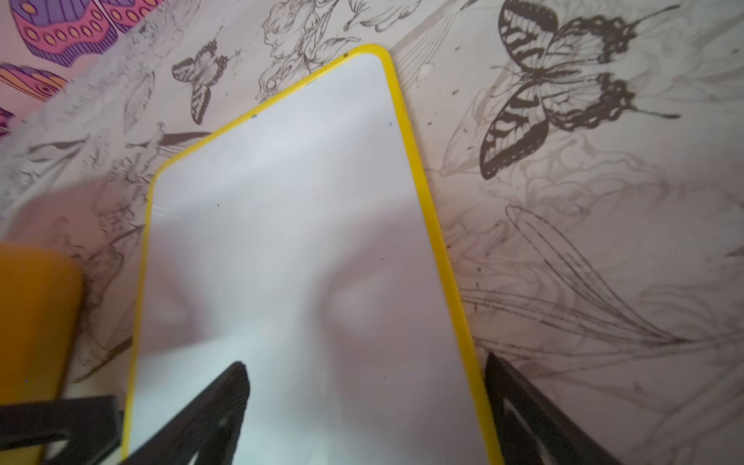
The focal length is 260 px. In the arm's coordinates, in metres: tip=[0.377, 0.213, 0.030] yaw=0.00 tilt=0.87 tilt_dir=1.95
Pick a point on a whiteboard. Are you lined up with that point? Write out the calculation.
Whiteboard: at (290, 276)
Going straight down, the gripper lands at: (386, 368)
Offset right in the image ≈ -0.054 m
Offset up in the image ≈ 0.039 m
Image right, in the arm's axes = (cos(yaw), sin(yaw)) = (cos(0.00), sin(0.00)) = (1.000, 0.000)
Image up, in the arm's axes = (-sin(yaw), cos(yaw)) = (0.000, 1.000)
Move = offset right × image right + offset up × image up = -0.054 × (1.000, 0.000) + 0.039 × (0.000, 1.000) = (-0.054, 0.039) m
New position = tip + move = (0.377, 0.213) + (-0.054, 0.039) = (0.323, 0.252) m
Distance to move = √((-0.054)² + 0.039²) = 0.067 m
Lined up (within 0.02 m)? 0.067 ≥ 0.02, so no
